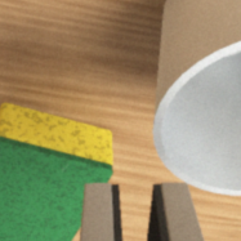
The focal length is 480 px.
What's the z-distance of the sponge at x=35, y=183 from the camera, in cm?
26.1 cm.

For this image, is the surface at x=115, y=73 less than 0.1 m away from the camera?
No.

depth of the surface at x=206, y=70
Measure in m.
0.236 m.

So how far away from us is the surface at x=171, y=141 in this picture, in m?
0.190 m.

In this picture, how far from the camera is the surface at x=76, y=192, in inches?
10.5 in.

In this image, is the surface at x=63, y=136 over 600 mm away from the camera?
No.

